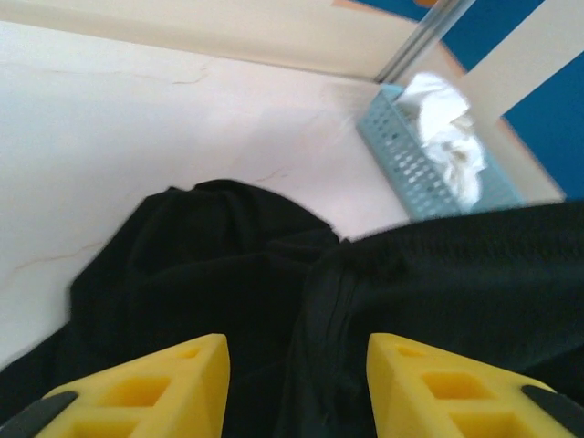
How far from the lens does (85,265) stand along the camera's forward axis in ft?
0.979

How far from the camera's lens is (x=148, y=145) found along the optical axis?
39.4 centimetres

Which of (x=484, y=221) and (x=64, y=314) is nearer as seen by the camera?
(x=484, y=221)

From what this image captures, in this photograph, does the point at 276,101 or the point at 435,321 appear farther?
the point at 276,101

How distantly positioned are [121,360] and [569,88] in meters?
0.745

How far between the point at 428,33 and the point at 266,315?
27.87 inches

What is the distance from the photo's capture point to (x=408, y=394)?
0.211ft

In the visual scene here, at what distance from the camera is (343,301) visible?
116 millimetres

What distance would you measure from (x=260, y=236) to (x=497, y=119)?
1.878 ft

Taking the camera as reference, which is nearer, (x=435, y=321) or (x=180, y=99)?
(x=435, y=321)

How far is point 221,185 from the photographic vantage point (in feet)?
1.213

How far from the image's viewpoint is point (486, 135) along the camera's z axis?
0.696 m

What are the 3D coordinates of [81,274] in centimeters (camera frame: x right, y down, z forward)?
(-15.8, 4.2, 26.6)

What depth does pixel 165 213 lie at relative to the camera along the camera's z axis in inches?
11.69

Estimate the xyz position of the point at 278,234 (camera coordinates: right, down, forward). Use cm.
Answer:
(-1.4, 1.7, 36.7)

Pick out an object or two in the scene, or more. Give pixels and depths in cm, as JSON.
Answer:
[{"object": "basket", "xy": [411, 169], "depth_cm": 55.8}]

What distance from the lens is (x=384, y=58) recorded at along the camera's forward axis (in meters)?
0.778

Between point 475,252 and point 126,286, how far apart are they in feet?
0.779
